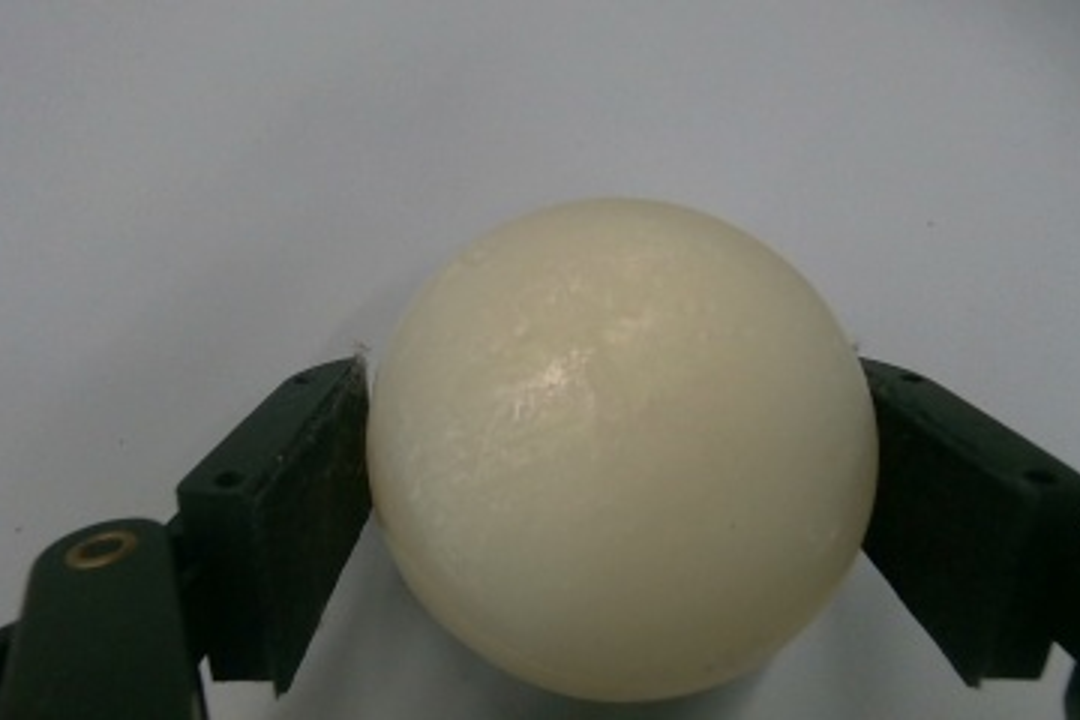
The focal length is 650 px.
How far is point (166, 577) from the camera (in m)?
0.059
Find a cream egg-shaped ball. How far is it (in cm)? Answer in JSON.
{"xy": [622, 430], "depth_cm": 6.7}
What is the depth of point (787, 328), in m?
0.073
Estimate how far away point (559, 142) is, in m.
0.136
